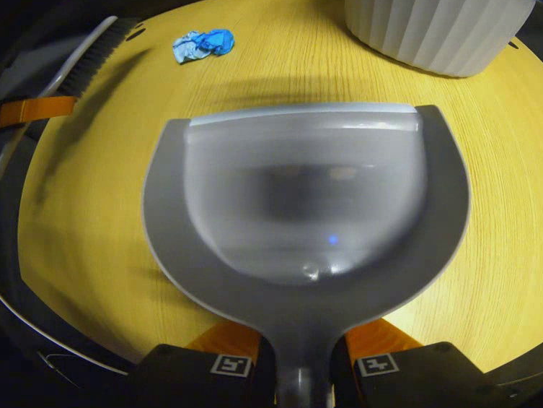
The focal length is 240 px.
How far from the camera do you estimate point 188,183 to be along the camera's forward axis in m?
0.165

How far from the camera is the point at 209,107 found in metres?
0.186

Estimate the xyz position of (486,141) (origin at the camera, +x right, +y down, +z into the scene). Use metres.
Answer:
(0.180, -0.060, 0.124)

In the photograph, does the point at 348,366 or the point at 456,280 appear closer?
the point at 348,366

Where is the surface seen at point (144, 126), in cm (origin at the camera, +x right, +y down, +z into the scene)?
(-13.4, -8.9, 20.0)

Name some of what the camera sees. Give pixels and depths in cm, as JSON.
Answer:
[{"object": "dustpan", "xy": [305, 207], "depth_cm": 14.4}]

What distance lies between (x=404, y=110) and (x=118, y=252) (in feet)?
0.896

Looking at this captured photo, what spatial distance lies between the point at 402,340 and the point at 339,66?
236 millimetres

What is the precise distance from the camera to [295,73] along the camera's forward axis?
178 mm

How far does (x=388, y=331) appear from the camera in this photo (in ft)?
0.272

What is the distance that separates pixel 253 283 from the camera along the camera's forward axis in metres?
0.134

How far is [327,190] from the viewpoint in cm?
14.3

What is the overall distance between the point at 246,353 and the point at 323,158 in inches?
5.30

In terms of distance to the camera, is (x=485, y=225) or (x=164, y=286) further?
(x=164, y=286)

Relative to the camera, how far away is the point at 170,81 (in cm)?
21.0

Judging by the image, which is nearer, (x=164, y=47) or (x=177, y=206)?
(x=177, y=206)

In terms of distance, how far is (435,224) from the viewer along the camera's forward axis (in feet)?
0.360
